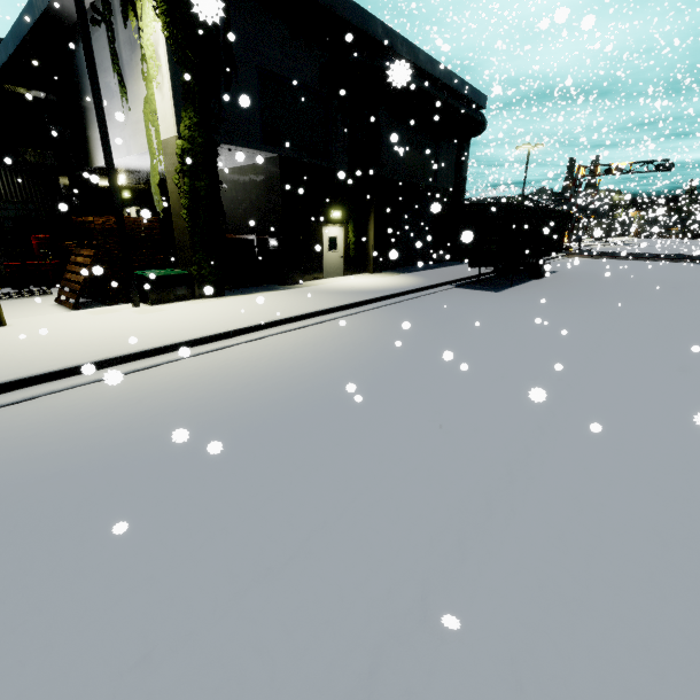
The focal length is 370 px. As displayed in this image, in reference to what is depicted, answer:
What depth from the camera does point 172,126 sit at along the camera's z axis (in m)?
11.0

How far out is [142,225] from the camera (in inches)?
483

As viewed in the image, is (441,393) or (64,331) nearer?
(441,393)

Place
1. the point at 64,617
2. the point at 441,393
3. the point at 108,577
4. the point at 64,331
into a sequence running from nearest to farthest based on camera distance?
the point at 64,617 → the point at 108,577 → the point at 441,393 → the point at 64,331

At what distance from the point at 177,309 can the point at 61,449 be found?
283 inches

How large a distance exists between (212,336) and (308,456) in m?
5.11

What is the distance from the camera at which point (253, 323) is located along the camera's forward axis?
9.32 meters

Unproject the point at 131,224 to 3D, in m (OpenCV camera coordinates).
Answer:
(-7.11, -4.08, 11.99)

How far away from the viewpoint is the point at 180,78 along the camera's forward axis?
1079 cm

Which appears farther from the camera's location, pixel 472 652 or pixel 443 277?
pixel 443 277

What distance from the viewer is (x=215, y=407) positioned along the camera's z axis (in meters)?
5.54

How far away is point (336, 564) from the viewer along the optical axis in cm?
294

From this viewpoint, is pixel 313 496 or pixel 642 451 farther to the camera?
pixel 642 451

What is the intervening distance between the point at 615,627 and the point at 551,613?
0.40 m

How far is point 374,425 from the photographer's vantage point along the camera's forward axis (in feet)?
16.7

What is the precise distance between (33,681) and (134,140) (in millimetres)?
16256

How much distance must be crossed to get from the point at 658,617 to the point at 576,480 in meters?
1.50

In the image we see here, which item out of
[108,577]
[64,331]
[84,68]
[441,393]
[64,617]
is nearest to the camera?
[64,617]

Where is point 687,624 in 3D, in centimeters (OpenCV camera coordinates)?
(232, 189, 250)

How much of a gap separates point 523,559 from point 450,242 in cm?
2645

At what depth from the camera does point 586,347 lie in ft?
27.9

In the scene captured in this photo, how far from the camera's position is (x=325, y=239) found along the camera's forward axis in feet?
57.0

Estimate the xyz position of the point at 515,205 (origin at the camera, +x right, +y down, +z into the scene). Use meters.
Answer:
(6.94, -6.02, 15.44)
